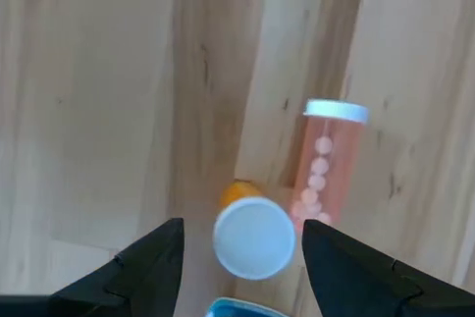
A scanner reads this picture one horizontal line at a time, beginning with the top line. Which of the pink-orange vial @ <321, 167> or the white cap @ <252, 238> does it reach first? the pink-orange vial
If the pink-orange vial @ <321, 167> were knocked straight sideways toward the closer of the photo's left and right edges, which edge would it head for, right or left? right
